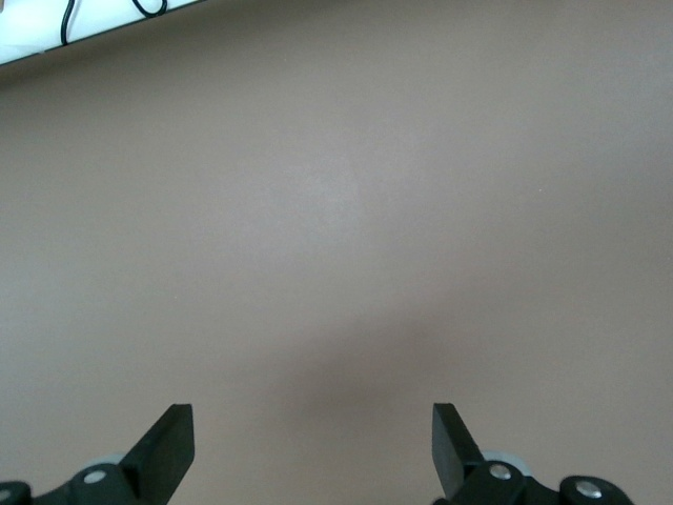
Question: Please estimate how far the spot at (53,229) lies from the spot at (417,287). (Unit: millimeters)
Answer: About 485 mm.

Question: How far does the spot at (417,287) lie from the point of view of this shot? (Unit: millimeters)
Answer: About 523 mm.

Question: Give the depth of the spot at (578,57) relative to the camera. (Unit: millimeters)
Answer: About 516 mm.

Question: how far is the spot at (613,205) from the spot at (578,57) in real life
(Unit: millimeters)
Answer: About 195 mm.

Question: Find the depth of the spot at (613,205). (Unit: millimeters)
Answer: About 517 mm.

